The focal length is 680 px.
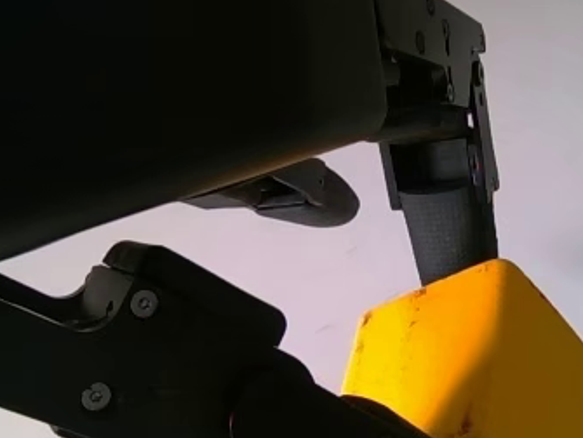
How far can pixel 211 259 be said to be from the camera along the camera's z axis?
323 mm

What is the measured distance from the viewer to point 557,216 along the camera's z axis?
29.7cm

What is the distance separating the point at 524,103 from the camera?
36.5cm

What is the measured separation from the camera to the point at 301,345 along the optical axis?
0.885 feet

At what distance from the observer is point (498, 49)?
0.41m

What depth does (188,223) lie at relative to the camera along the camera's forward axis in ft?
1.15

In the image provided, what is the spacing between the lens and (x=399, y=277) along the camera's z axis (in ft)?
0.94

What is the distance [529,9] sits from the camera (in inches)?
17.33
